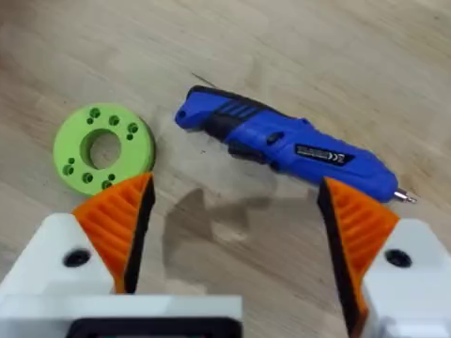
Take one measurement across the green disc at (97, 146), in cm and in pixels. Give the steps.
Real size ≈ 8.7 cm
Opposite edges: (55, 165), (146, 125)
Size in pixels = √((146 - 55)² + (165 - 125)²) = 99 px
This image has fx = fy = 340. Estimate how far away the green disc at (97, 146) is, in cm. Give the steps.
Distance from the camera = focal length · real size / size in pixels = 340 · 8.7 / 99 = 29.9 cm
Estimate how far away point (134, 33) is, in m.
0.344
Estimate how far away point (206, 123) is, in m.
0.271
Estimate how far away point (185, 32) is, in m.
0.345
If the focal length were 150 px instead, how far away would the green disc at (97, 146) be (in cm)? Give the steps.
Distance from the camera = focal length · real size / size in pixels = 150 · 8.7 / 99 = 13.2 cm
